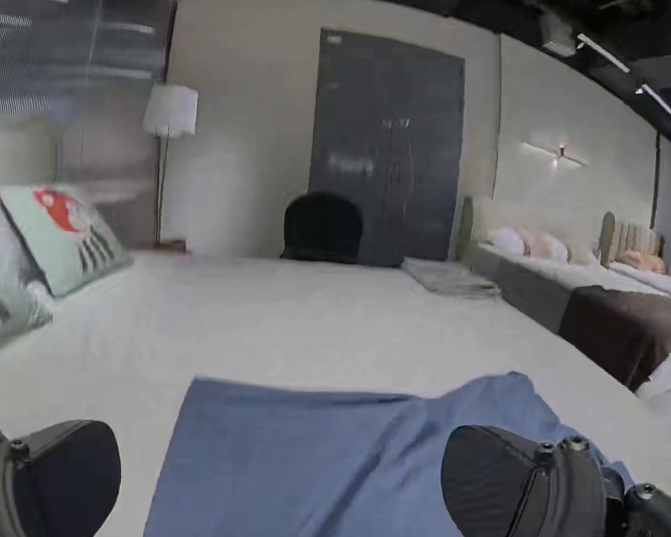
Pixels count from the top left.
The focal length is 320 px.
Prompt: What depth would a depth sensor at the camera report for point [151, 265] (inches)? No need to be exact. Tell me briefly.
Response: 41in from the camera.

Prompt: What is the depth value of point [245, 234] (inches)? No need to be exact. Tell me briefly.
Response: Depth: 107in.

Prompt: Compute the depth of point [18, 317] in camera coordinates. Answer in inches. No need to be exact. Answer in a sentence.
Response: It's roughly 17in from the lens.

Prompt: What distance is point [232, 387] from the camera at (inches)? No need to be exact. Tell me briefly.
Response: 19in from the camera.

Prompt: Which has the larger distance to the camera, point [115, 16] or point [529, 190]? Answer in a sentence.
Response: Point [529, 190], it's more distant.

Prompt: Range to point [506, 331] (inches)? No need to be exact. Answer in a sentence.
Response: The depth is 34in.

Prompt: Measure point [529, 190] to point [245, 234], straight line. Answer in inches. No need to be exact. Tell me briefly.
Response: Around 117in.

Prompt: From point [506, 331], how far is point [151, 265] (inches)? No need to be exact. Answer in a sentence.
Response: They're about 47in apart.

